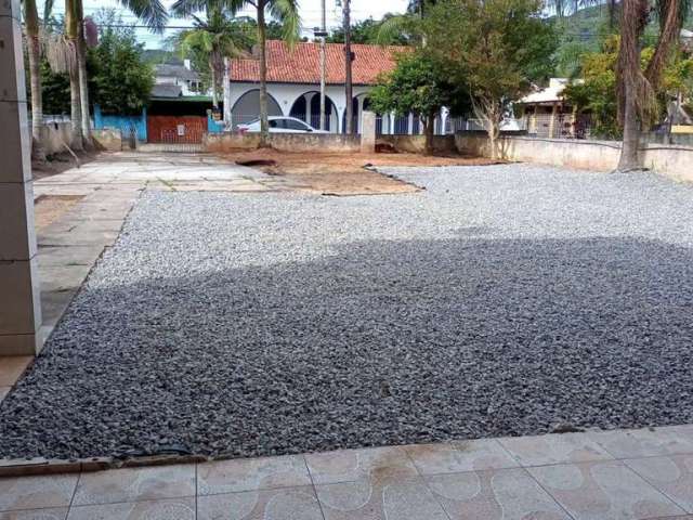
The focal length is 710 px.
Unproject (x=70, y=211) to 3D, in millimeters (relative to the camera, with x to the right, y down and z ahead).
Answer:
(-4187, -732, 10820)

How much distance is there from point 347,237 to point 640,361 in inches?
185

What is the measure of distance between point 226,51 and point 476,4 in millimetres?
24738

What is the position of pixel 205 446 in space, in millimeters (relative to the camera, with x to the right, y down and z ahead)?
(-627, 829, 3160)

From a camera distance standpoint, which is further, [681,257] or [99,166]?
[99,166]

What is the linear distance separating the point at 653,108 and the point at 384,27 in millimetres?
15365

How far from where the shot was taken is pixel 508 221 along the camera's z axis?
10.1m

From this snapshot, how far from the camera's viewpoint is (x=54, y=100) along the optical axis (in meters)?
34.8

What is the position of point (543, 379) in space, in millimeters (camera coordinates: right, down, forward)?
(1113, 677, 4031)

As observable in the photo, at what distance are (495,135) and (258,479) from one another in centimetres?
2258

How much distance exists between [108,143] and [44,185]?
14413 millimetres

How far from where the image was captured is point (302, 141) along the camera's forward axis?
2703cm

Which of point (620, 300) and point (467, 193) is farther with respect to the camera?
point (467, 193)

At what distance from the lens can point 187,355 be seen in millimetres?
4293

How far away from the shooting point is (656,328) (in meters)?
4.98

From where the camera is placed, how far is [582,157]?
19.1 meters

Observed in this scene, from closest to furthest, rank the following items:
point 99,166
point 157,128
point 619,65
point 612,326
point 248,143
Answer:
1. point 612,326
2. point 619,65
3. point 99,166
4. point 248,143
5. point 157,128

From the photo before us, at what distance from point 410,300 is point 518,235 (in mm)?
3680

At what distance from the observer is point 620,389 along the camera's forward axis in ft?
12.8

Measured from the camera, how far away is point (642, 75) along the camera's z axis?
1612cm

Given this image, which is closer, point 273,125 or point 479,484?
point 479,484

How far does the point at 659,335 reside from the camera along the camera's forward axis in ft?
15.9

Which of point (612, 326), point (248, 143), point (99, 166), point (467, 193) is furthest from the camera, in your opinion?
point (248, 143)
